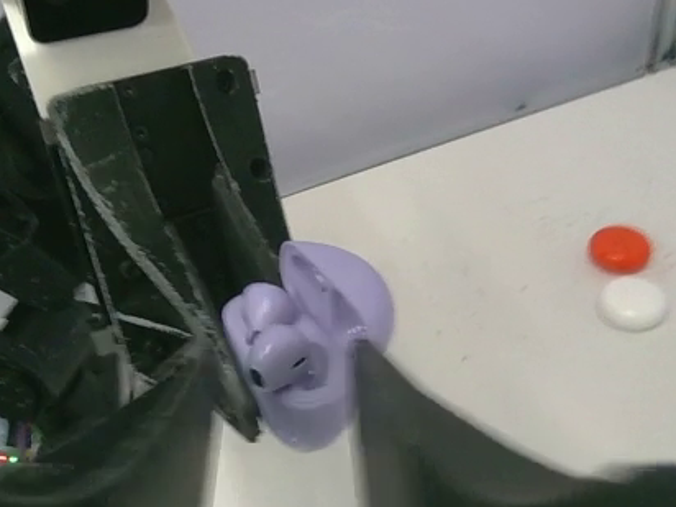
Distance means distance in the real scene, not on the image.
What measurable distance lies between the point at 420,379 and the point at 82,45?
371 mm

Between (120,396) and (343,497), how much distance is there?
21.3 centimetres

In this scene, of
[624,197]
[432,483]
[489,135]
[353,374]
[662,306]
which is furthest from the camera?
[489,135]

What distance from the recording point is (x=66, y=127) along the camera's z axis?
194mm

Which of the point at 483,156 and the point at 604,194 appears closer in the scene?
the point at 604,194

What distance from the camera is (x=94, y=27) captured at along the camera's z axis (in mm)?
214

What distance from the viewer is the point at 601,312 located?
523mm

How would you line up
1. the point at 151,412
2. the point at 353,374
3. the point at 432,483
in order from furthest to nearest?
1. the point at 353,374
2. the point at 151,412
3. the point at 432,483

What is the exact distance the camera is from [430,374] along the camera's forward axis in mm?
510

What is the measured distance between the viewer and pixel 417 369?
51.6cm

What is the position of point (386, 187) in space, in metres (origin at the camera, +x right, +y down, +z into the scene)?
(0.051, -0.071, 0.702)

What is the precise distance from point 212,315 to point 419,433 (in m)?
0.10

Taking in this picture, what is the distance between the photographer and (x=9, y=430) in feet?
1.71

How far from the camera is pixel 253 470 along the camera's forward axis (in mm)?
470

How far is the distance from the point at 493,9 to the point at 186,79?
2.063 feet

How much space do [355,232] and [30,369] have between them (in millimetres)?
345

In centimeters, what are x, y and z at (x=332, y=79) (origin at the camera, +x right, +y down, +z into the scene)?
(-0.8, -20.2, 75.3)

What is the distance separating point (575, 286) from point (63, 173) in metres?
0.45

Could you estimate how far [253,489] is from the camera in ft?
1.50

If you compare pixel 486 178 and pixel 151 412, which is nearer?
pixel 151 412

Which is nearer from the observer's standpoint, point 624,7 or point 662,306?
point 662,306

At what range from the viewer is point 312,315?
0.542 ft

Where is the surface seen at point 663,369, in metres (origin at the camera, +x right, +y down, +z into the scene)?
(0.238, 0.086, 0.480)
